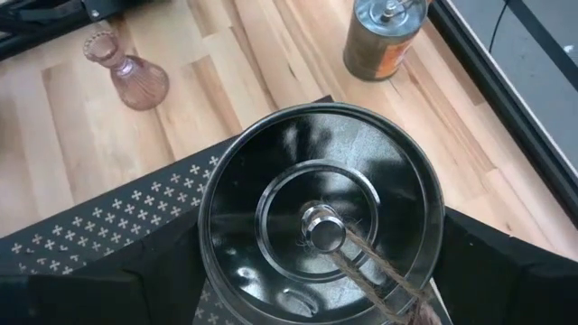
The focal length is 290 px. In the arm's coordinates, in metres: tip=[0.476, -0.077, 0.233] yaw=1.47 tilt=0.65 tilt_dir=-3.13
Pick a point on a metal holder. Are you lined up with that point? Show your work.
Metal holder: at (321, 225)
Going straight down, the gripper lands at: (314, 213)
Gap right in the picture ≈ 0.002 m
Gap up in the picture ≈ -0.006 m
Picture right, in the arm's axes = (cos(yaw), sin(yaw)) = (cos(1.47), sin(1.47)) = (0.101, 0.995)
Picture up, in the arm's axes = (-sin(yaw), cos(yaw)) = (-0.995, 0.101)
Move = gap right × picture right + gap up × picture up = 0.002 × (0.101, 0.995) + (-0.006) × (-0.995, 0.101) = (0.006, 0.001) m
New position = tip + move = (0.476, -0.077) + (0.006, 0.001) = (0.482, -0.076) m
Length of the move = √(0.006² + 0.001²) = 0.006 m
Lined up (within 0.02 m)? 0.006 < 0.02, so yes
